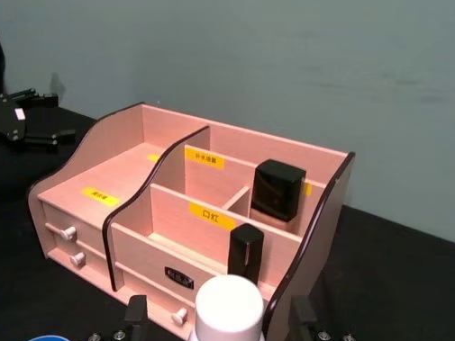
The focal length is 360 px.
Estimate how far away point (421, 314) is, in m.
0.345
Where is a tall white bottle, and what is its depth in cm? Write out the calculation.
Location: (225, 340)
Opposite edges: (195, 327), (260, 327)
Span in the image = 260 − 195 = 65 px
Actual span ≈ 3.3 cm
Depth = focal length × actual span ÷ span in the image = 360 × 3.3 ÷ 65 = 18.3 cm
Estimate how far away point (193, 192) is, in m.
0.410
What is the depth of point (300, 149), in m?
0.366
